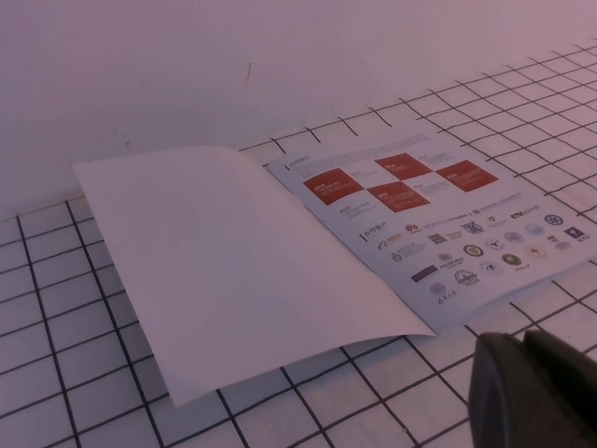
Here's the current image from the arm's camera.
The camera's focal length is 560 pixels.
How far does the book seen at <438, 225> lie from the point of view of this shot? 21.4 inches
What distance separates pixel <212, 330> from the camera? 15.2 inches
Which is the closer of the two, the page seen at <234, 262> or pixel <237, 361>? Pixel <237, 361>
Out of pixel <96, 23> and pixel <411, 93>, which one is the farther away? Pixel <411, 93>
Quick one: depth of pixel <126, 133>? 24.1 inches
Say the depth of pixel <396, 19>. 27.3 inches
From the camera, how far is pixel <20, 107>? 21.4 inches
